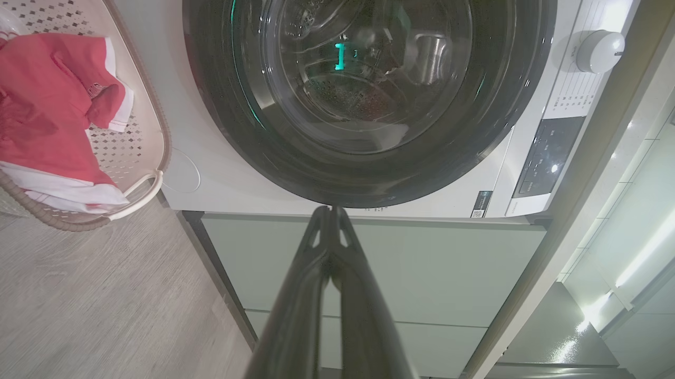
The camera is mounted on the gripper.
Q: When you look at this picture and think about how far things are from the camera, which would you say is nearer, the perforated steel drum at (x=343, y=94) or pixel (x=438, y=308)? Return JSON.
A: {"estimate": "perforated steel drum at (x=343, y=94)"}
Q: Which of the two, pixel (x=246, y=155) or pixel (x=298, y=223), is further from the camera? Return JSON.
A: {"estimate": "pixel (x=298, y=223)"}
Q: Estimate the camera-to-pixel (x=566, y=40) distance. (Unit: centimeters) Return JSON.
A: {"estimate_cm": 34.7}
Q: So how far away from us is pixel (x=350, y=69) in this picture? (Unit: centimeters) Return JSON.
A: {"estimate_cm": 43.0}
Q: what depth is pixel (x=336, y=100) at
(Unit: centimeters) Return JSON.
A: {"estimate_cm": 45.9}
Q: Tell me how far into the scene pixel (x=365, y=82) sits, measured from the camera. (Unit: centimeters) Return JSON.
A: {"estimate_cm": 43.7}
